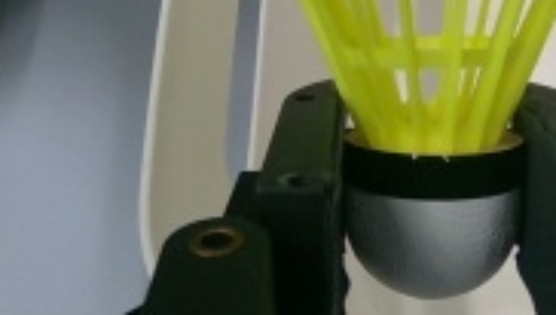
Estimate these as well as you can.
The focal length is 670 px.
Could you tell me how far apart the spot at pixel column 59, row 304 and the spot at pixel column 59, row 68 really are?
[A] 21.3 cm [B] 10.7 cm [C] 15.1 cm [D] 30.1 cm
B
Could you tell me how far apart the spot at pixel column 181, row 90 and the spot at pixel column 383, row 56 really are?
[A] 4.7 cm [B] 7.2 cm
B
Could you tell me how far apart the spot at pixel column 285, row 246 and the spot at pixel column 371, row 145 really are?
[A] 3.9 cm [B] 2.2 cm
B
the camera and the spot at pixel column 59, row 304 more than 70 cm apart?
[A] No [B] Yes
A
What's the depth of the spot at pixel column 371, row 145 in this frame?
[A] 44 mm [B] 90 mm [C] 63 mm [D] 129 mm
B
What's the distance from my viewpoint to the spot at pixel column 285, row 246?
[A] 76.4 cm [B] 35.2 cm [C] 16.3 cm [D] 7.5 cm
D
